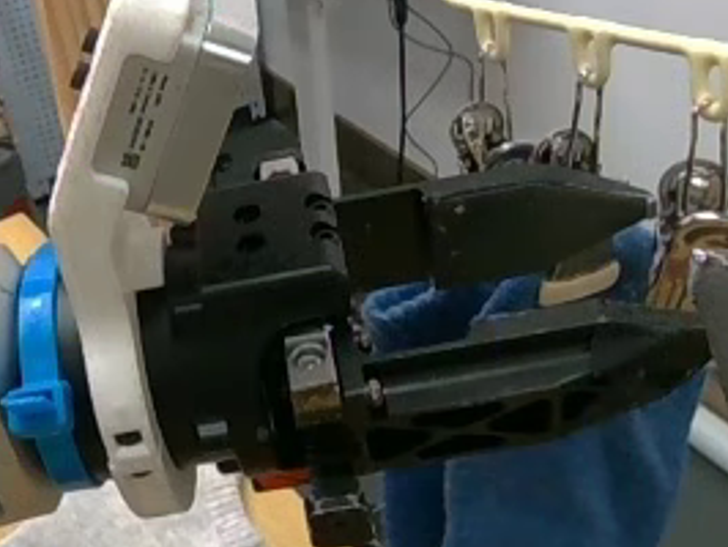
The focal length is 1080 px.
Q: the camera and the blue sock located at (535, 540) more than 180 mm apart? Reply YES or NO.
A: YES
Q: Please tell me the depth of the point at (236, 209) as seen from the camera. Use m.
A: 0.216 m
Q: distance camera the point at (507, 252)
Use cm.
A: 24.0 cm
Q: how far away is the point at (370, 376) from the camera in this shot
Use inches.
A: 8.3 in
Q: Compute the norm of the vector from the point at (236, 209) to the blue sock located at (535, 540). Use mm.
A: 139 mm
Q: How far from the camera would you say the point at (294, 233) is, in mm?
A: 207 mm
